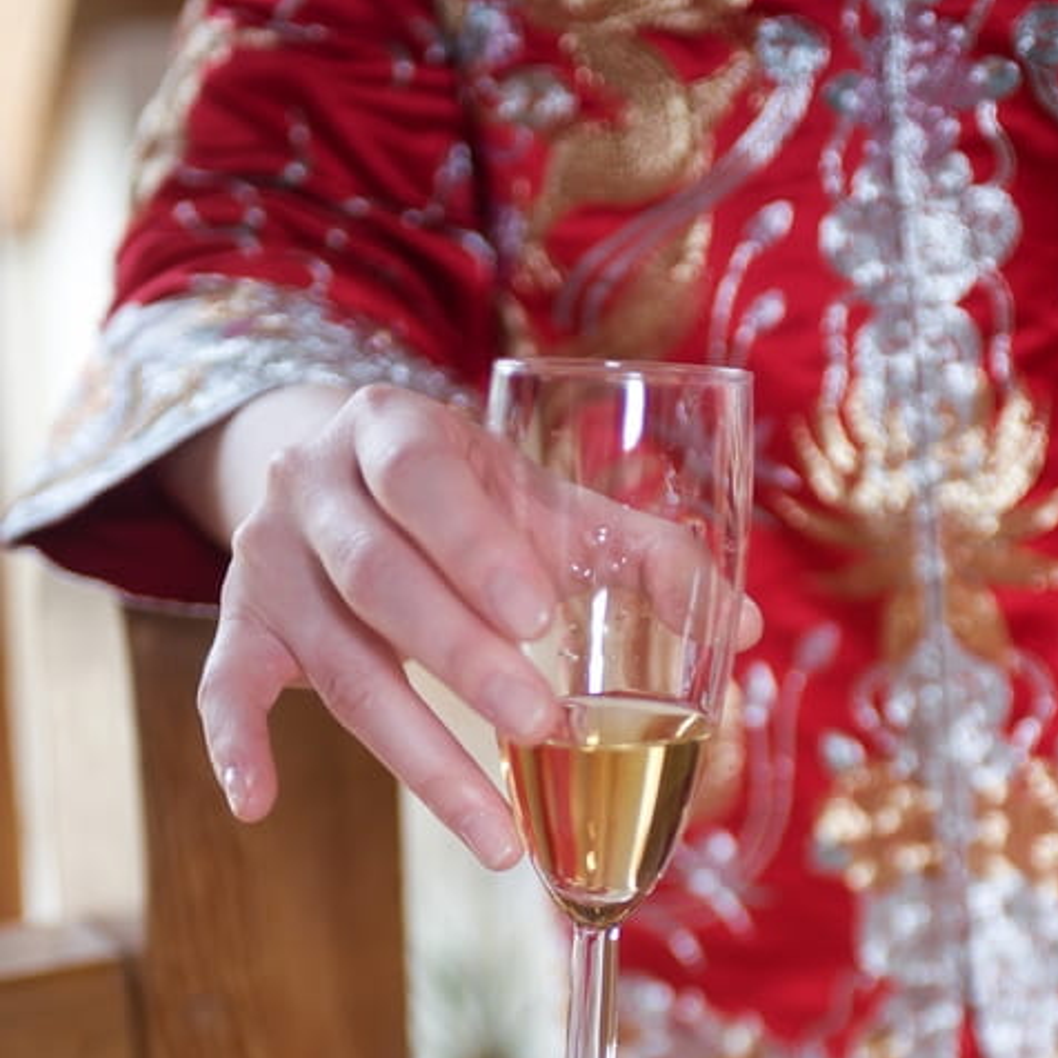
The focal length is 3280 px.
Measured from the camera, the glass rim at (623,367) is 637 mm away.
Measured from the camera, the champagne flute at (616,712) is 648 mm away.
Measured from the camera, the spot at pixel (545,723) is 633 mm away.
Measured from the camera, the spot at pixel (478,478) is 644 mm away.
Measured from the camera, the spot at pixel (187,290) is 829 mm away.
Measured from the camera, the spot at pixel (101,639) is 903 mm away.
